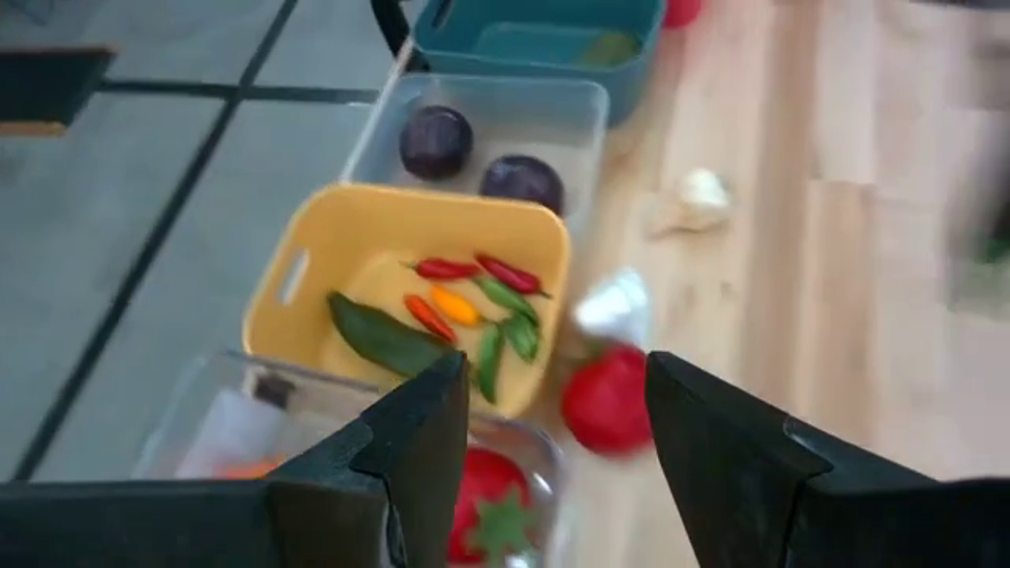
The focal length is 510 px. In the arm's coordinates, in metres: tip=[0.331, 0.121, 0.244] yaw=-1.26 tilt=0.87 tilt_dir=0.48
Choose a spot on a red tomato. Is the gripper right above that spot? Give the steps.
Red tomato: pixel (605, 412)
Spot straight below the gripper: (605, 505)
Gap right in the picture ≈ 0.006 m
Gap up in the picture ≈ 0.043 m
Picture right, in the arm's axes = (cos(yaw), sin(yaw)) = (cos(-1.26), sin(-1.26)) = (0.306, -0.952)
Picture up, in the arm's axes = (-sin(yaw), cos(yaw)) = (0.952, 0.306)
Move = gap right × picture right + gap up × picture up = 0.006 × (0.306, -0.952) + 0.043 × (0.952, 0.306) = (0.043, 0.007) m
Target = tip + move = (0.331, 0.121) + (0.043, 0.007) = (0.374, 0.128) m
Distance to move = √(0.043² + 0.007²) = 0.044 m
Lined up (within 0.02 m)? 0.044 ≥ 0.02, so no
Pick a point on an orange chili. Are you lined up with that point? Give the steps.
Orange chili: pixel (422, 313)
Spot straight below the gripper: (605, 505)
Gap right in the picture ≈ -0.127 m
Gap up in the picture ≈ 0.138 m
Picture right, in the arm's axes = (cos(yaw), sin(yaw)) = (cos(-1.26), sin(-1.26)) = (0.306, -0.952)
Picture up, in the arm's axes = (-sin(yaw), cos(yaw)) = (0.952, 0.306)
Move = gap right × picture right + gap up × picture up = -0.127 × (0.306, -0.952) + 0.138 × (0.952, 0.306) = (0.093, 0.163) m
Target = tip + move = (0.331, 0.121) + (0.093, 0.163) = (0.424, 0.284) m
Distance to move = √(0.093² + 0.163²) = 0.188 m
Lined up (within 0.02 m)? 0.188 ≥ 0.02, so no
